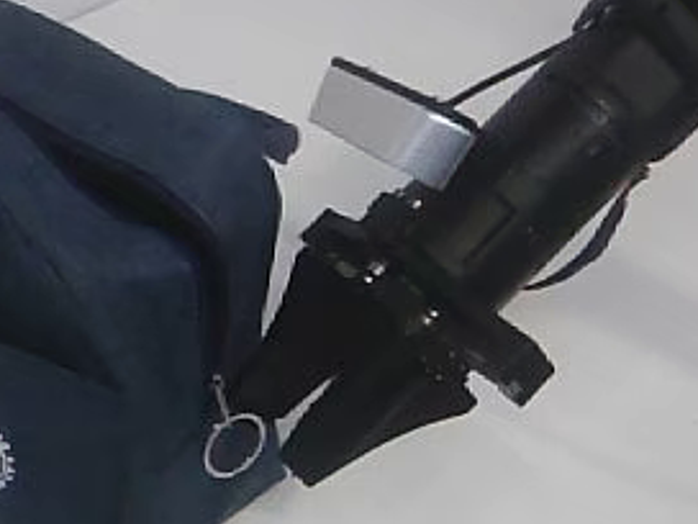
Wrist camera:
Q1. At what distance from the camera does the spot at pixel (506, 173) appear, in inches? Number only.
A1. 17.9

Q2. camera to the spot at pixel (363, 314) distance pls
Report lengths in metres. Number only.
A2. 0.461

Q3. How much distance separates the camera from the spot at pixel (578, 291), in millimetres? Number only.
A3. 702

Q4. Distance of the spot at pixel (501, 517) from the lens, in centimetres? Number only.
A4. 57.6

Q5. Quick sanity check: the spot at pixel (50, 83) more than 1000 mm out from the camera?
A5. No.

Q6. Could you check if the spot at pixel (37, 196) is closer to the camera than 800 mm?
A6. Yes.

